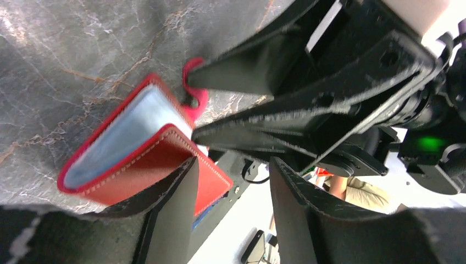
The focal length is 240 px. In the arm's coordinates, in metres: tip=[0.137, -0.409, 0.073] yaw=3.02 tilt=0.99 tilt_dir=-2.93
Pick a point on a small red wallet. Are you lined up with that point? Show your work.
Small red wallet: at (154, 147)
Spot straight below the gripper: (163, 129)
Gap right in the picture ≈ -0.034 m
Gap up in the picture ≈ 0.021 m, after correcting for the viewing angle (in raw pixels, the point is below the landing spot)
Picture right, in the arm's axes = (cos(yaw), sin(yaw)) = (cos(3.02), sin(3.02)) = (-0.993, 0.121)
Picture up, in the arm's axes = (-sin(yaw), cos(yaw)) = (-0.121, -0.993)
Move = gap right × picture right + gap up × picture up = -0.034 × (-0.993, 0.121) + 0.021 × (-0.121, -0.993) = (0.031, -0.025) m
New position = tip + move = (0.137, -0.409) + (0.031, -0.025) = (0.168, -0.434) m
Distance to move = √(0.031² + (-0.025)²) = 0.040 m
Lined up (within 0.02 m)? 0.040 ≥ 0.02, so no
